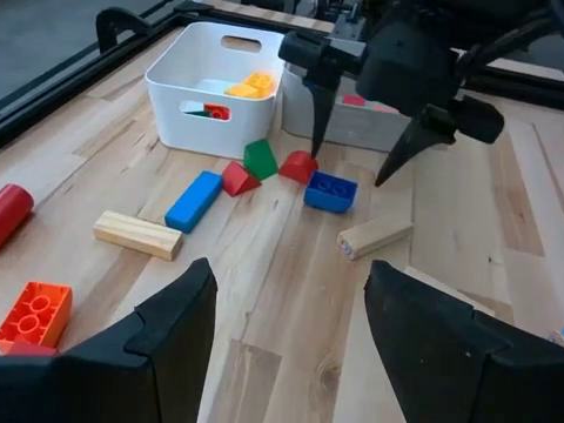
**Question:** Suppose a cable pulls the orange block located at (34, 322) and the green block located at (259, 162) toward the lens at the same speed. Does the green block located at (259, 162) arrive first?
**Answer:** No

**Question:** Which of the orange block located at (34, 322) or the green block located at (259, 162) would a right-to-left scan of the image pass over second?
**Answer:** The orange block

**Question:** In a depth map coloured red for near and blue for far, would the green block located at (259, 162) be bluer than the orange block located at (34, 322)?
**Answer:** Yes

**Question:** Excluding the object nearer the left edge of the view, which one remains, the green block located at (259, 162) or the orange block located at (34, 322)?
**Answer:** The green block

**Question:** Picture a shutter sliding down over the image from the top. Which gets covered first: the orange block located at (34, 322) or the green block located at (259, 162)?
**Answer:** The green block

